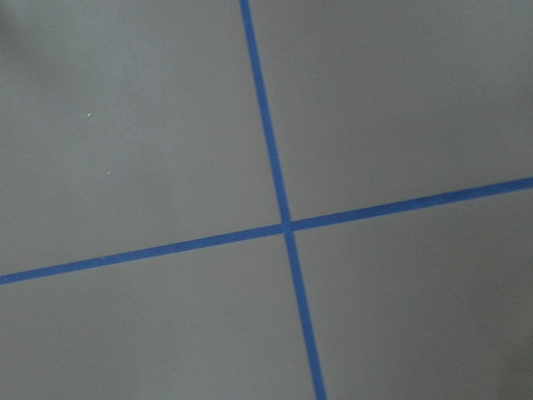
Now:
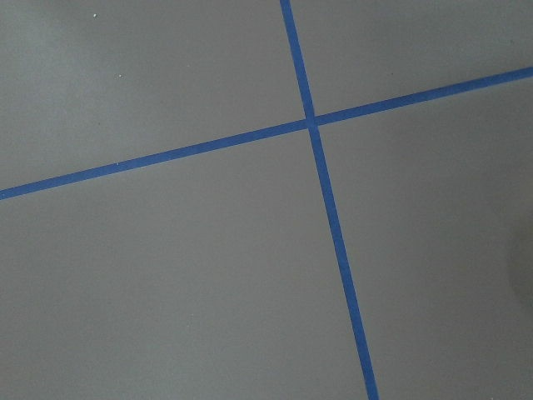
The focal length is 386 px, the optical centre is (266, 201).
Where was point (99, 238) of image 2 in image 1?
[106, 293]
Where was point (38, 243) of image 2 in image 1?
[50, 296]
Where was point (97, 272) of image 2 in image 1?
[105, 325]
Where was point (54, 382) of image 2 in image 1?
out of view
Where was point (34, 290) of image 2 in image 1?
[46, 341]
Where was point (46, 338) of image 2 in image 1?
[57, 388]
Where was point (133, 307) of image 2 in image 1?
[138, 362]
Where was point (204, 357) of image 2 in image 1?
out of view
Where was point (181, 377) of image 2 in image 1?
out of view
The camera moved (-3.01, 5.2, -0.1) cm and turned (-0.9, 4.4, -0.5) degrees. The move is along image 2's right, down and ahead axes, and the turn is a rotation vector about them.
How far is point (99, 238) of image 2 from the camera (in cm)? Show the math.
Same point in image 1: (106, 293)
Lens distortion: small
Without the rotation = (106, 293) rotated by (0.9, -4.4, 0.5) degrees = (70, 288)
Shift in y = 288 - 238 = 50 px
Pixels from centre = 288 - 201 = 87 px
Depth = (focal length * move down - pixels from centre * move ahead) / shift = (386 * 5.2 - 87 * (-0.1)) / 50 = (2007.2 - (-8.7)) / 50 = 2015.9 / 50 = 40.3 cm
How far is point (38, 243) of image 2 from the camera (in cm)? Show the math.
Same point in image 1: (50, 296)
Lens distortion: small
Without the rotation = (50, 296) rotated by (0.9, -4.4, 0.5) degrees = (9, 292)
Shift in y = 292 - 243 = 49 px
Pixels from centre = 292 - 201 = 91 px
Depth = (focal length * move down - pixels from centre * move ahead) / shift = (386 * 5.2 - 91 * (-0.1)) / 49 = (2007.2 - (-9.1)) / 49 = 2016.3 / 49 = 41.1 cm
